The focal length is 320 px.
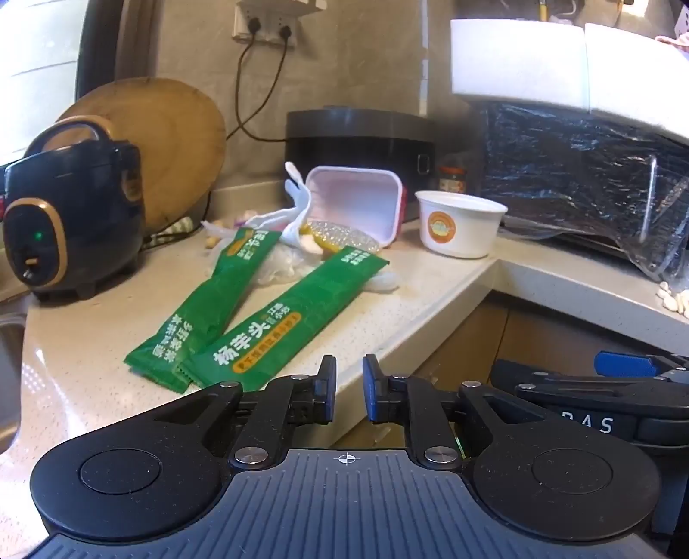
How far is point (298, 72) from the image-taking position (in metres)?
0.726

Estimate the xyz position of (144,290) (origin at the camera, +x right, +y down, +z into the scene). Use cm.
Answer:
(-23.6, 0.6, 32.3)

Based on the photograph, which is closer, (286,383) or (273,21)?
(286,383)

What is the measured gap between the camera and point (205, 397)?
0.083 metres

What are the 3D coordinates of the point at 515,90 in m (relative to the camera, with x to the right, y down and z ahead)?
(0.295, -0.341, 0.429)

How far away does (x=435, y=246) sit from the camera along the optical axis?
445mm

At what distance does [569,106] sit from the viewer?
0.378 metres

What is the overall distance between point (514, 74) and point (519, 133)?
11.4 cm

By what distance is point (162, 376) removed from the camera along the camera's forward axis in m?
0.190

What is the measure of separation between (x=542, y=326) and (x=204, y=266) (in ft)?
1.650

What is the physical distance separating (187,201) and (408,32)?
700 mm

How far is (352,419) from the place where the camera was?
0.676 ft

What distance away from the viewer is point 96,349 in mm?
213

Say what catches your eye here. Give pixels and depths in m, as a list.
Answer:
- green packets (208, 304): 0.247 m
- bench (86, 357): 0.203 m

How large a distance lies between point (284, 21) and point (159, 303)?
77.2 centimetres

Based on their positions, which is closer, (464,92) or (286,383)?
(286,383)

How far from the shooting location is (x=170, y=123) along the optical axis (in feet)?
1.533

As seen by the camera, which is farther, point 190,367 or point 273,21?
point 273,21
